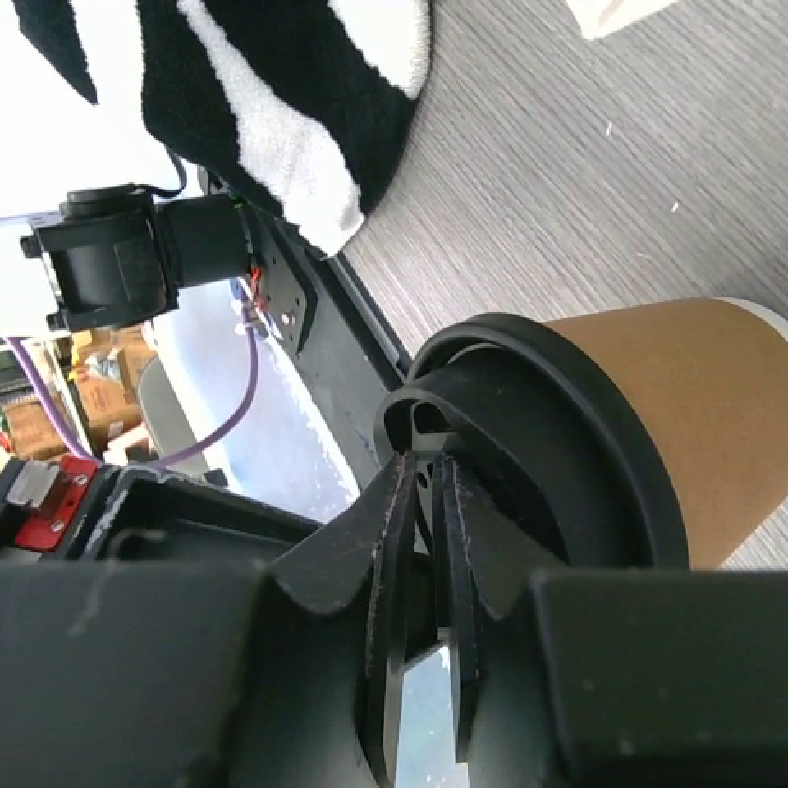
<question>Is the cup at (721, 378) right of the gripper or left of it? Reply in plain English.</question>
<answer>For the cup at (721, 378), it's right.</answer>
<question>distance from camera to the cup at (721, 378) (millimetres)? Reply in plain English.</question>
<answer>Close to 139 mm.</answer>
